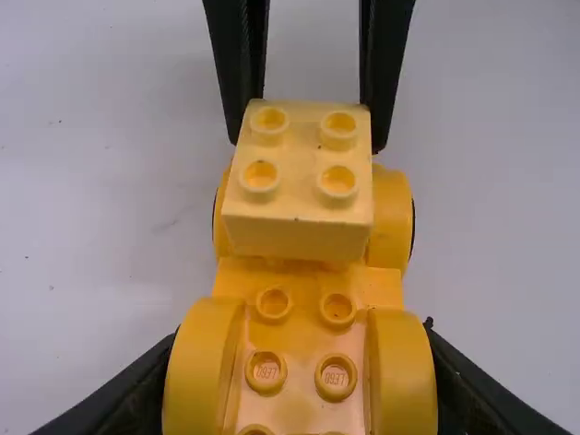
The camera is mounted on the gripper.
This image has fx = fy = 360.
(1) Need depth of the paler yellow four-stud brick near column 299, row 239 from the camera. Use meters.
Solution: About 0.082 meters.
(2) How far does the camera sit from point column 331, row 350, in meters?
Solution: The camera is 0.086 meters from point column 331, row 350.
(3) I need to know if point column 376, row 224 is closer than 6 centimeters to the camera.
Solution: no
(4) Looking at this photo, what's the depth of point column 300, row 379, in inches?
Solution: Roughly 3.2 inches.
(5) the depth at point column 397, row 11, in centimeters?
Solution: About 8.1 centimeters.
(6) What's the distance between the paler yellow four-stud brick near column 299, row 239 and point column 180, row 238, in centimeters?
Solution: Somewhere around 6.5 centimeters.
